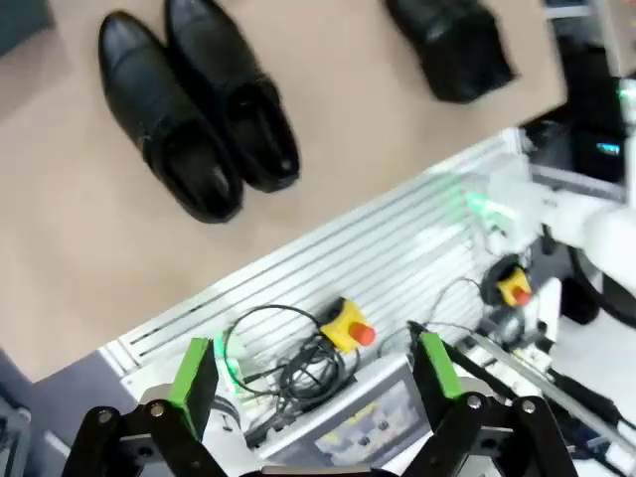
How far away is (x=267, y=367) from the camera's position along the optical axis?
689 millimetres

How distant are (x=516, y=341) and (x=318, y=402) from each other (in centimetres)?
60.0

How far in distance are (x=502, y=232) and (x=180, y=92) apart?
2.484 ft

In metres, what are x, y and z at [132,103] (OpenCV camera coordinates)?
(-0.182, -0.138, 0.305)

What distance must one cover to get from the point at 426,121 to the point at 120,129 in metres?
0.433

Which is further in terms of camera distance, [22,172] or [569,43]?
[569,43]

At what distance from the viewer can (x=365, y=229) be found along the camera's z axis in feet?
2.276

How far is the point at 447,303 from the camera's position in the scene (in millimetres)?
852

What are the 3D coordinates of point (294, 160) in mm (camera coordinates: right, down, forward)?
(-24, -87, 370)

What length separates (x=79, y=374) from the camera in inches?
51.95

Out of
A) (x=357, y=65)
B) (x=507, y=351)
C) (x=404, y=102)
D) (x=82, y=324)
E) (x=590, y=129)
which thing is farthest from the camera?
(x=590, y=129)

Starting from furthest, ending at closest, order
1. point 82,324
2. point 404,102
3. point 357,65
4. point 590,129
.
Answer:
point 590,129 > point 404,102 > point 357,65 > point 82,324

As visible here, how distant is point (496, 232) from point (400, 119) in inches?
17.54

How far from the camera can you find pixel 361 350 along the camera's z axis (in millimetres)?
775

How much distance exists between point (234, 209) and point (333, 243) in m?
0.344

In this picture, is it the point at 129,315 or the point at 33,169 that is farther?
the point at 129,315

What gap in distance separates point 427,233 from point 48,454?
7.031 ft

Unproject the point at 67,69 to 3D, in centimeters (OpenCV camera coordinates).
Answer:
(-28.5, -19.9, 30.5)

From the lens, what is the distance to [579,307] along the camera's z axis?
7.403 ft

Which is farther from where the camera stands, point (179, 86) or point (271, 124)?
point (271, 124)

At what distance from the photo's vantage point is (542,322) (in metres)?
0.916

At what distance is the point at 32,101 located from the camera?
296mm

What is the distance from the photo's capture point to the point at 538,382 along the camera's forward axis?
0.703m
